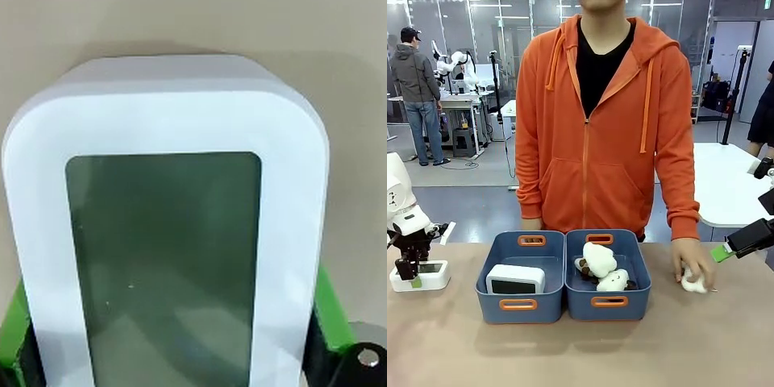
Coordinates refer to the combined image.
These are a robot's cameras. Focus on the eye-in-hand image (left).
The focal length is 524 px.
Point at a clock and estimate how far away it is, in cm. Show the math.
Location: (164, 256)
Endpoints: (20, 266), (317, 260)
Size in pixels = √((317 − 20)² + (266 − 260)²) = 297 px
Real size ≈ 6.7 cm
Distance = focal length × real size / size in pixels = 524 × 6.7 / 297 = 11.8 cm
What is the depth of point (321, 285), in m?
0.13
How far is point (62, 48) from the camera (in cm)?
14.5
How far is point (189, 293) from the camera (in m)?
0.12
